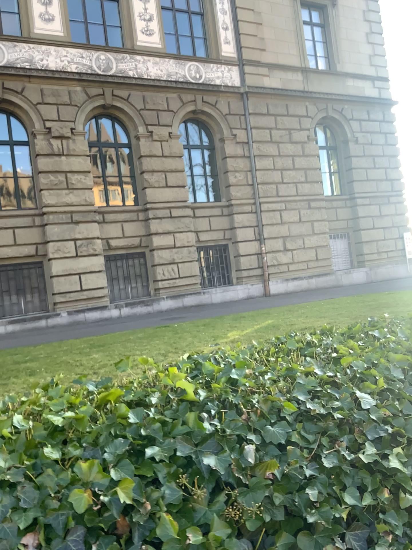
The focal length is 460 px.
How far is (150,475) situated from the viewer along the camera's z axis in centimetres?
103

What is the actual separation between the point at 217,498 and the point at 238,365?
0.57m

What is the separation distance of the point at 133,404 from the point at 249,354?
0.51 metres

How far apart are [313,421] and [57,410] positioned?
2.24ft

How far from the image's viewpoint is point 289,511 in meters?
1.02

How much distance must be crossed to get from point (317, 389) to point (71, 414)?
68 centimetres

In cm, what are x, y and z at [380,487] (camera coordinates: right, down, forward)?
(40, 50, 106)

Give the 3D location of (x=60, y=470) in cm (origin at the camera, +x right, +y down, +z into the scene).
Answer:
(-32, 45, 102)

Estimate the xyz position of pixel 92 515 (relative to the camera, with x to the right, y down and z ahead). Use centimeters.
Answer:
(-23, 50, 94)

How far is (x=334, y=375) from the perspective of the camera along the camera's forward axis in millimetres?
1411

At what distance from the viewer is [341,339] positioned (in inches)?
70.8

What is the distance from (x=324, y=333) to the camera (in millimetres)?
1969

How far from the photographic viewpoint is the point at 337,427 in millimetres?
1198

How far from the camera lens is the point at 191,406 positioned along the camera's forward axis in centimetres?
125

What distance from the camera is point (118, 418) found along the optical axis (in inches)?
48.0

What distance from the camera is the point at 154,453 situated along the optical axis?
3.55ft
